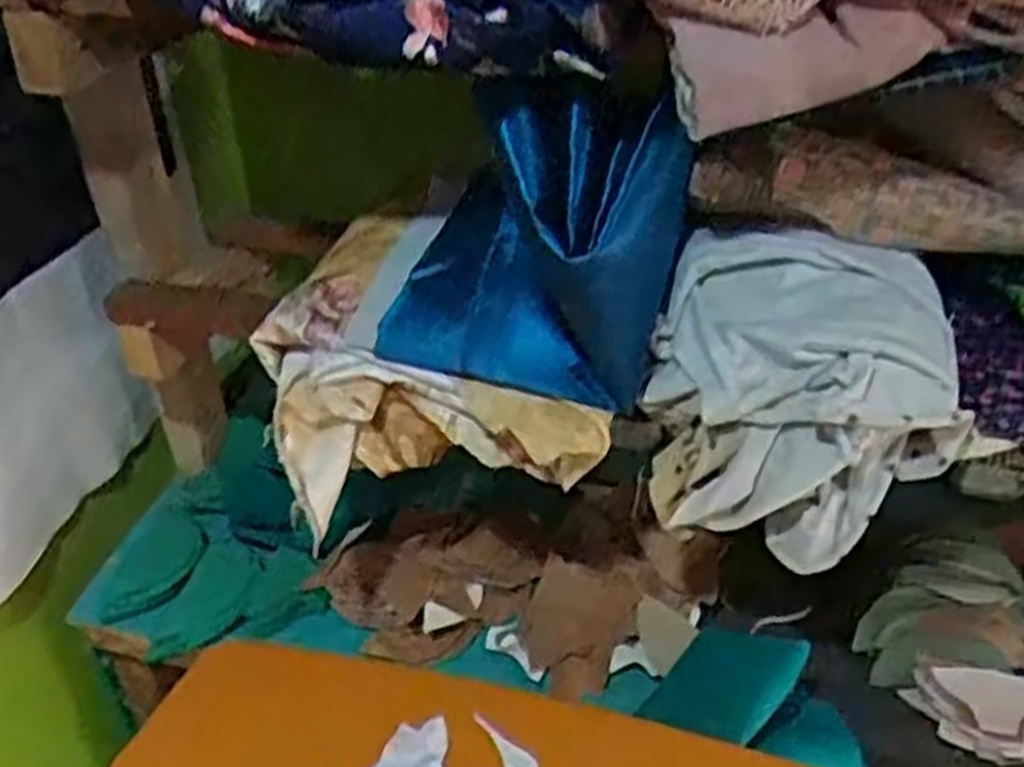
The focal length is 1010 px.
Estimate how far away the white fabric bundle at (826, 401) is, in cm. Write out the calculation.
Opposite edges: (805, 229), (805, 575)
Actual size: about 22.2 cm
Apparent size = 575 - 229 = 346 px
Distance = focal length * actual size / apparent size = 1010 * 22.2 / 346 = 64.8 cm
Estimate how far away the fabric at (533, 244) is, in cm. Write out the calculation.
Opposite edges: (577, 79), (506, 387)
Actual size: about 20.5 cm
Apparent size = sqrt((577 - 506)^2 + (387 - 79)^2) = 316 px
Distance = focal length * actual size / apparent size = 1010 * 20.5 / 316 = 65.5 cm
